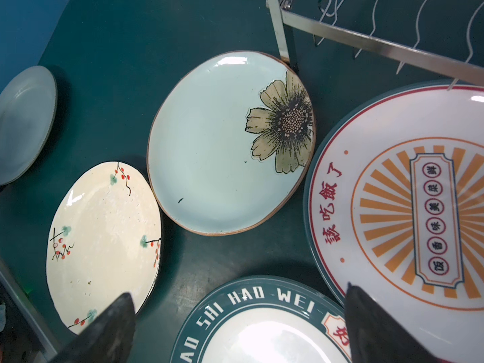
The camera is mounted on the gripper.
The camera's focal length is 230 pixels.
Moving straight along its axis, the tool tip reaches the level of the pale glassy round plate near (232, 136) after 192 millimetres.
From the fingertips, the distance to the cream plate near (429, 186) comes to 191 millimetres.
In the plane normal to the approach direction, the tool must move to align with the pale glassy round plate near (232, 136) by 2 millimetres to the right and 5 millimetres up.
